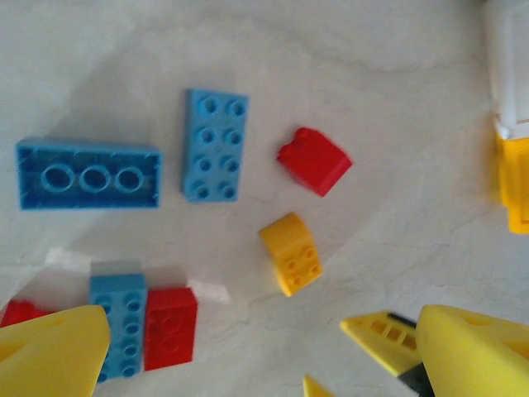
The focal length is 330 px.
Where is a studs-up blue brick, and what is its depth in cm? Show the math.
Location: (216, 117)
Opposite edges: (211, 202), (218, 91)
Apparent size = √((218 - 211)² + (202 - 91)²) = 111 px
Actual size ≈ 6.3 cm
Distance = focal length × actual size / apparent size = 330 × 6.3 / 111 = 18.7 cm
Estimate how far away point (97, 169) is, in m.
0.160
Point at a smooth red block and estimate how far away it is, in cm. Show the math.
Location: (316, 163)
Opposite edges: (292, 140), (336, 180)
Apparent size = √((336 - 292)² + (180 - 140)²) = 59 px
Actual size ≈ 4.0 cm
Distance = focal length × actual size / apparent size = 330 × 4.0 / 59 = 22.4 cm
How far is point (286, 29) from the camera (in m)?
0.200
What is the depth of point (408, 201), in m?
0.299
